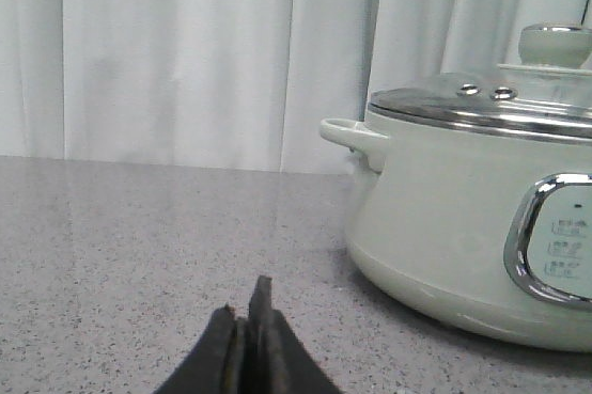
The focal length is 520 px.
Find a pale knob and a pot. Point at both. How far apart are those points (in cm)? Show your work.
Pale knob: pixel (557, 43), depth ≈ 34.8 cm
Pot: pixel (466, 230), depth ≈ 30.6 cm
Difference across the image ≈ 14.5 cm
Depth difference = 34.8 - 30.6 = 4.2 cm
Distance = sqrt(difference across the image^2 + depth difference^2) = sqrt(14.5^2 + 4.2^2) = 15.1 cm
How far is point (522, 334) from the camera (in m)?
0.31
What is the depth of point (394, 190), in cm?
34.0
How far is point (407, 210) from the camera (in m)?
0.33
